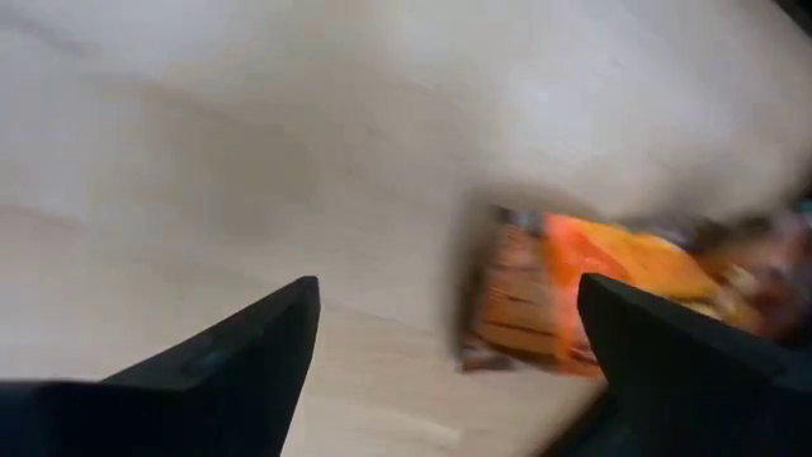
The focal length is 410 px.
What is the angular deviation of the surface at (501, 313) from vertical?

about 57°

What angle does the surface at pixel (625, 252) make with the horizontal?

about 46°

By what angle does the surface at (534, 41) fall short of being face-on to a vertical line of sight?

about 0°

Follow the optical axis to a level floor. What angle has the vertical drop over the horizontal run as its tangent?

about 60°

